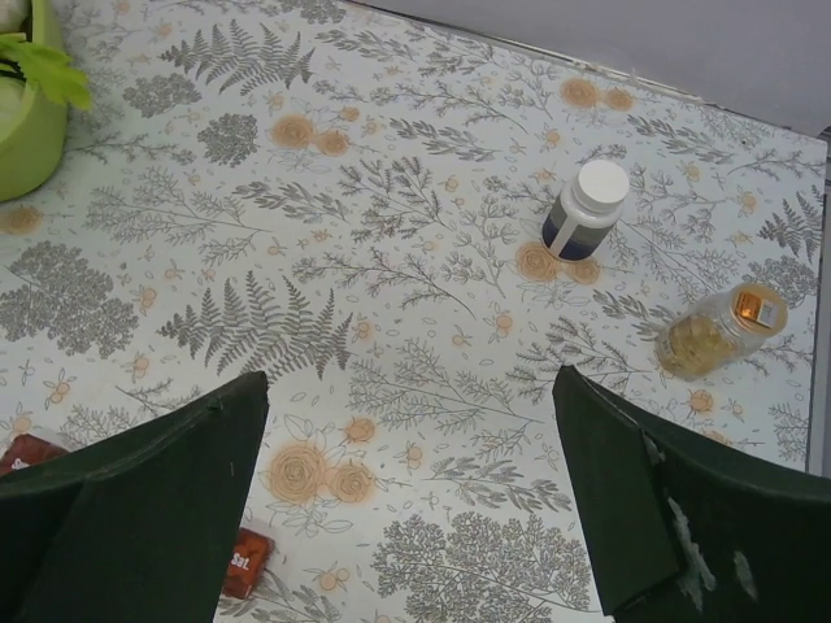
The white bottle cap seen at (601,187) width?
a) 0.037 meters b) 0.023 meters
a)
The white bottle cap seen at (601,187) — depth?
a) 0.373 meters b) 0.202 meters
a)
